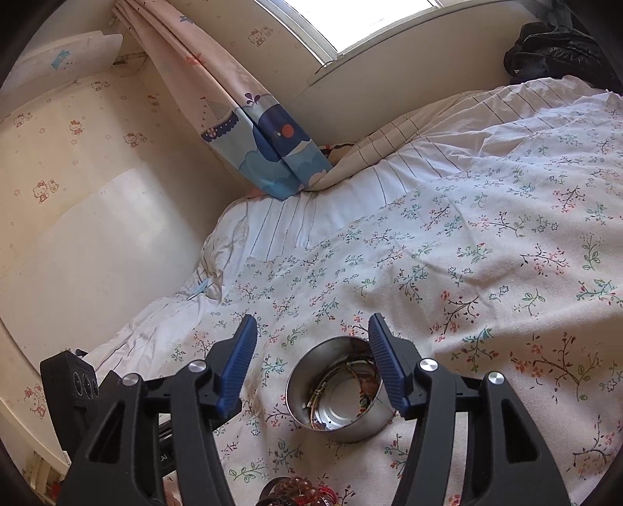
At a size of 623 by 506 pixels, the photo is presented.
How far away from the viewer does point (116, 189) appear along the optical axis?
0.70 meters

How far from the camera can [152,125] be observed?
0.90 metres

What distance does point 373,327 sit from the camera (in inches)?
4.42

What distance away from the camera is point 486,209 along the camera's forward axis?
0.848 ft

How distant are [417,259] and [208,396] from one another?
272 mm

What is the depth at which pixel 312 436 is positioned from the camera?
19.7 cm

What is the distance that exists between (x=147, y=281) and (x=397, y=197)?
0.87 m

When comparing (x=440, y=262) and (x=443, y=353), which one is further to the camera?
(x=440, y=262)

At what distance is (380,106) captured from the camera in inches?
31.50

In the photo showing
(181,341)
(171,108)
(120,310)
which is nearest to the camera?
(181,341)

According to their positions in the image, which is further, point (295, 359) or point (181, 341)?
point (181, 341)

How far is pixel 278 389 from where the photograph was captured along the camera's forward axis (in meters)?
0.26

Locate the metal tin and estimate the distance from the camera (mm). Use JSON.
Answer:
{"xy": [339, 389], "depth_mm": 228}

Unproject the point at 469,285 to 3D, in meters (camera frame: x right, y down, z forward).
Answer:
(0.150, 0.023, 0.194)

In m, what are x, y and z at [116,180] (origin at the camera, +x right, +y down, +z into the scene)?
(-0.822, -0.336, 0.708)

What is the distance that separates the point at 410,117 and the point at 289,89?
55.9 cm

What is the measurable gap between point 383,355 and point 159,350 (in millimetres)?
512

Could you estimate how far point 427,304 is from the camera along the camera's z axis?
0.23m
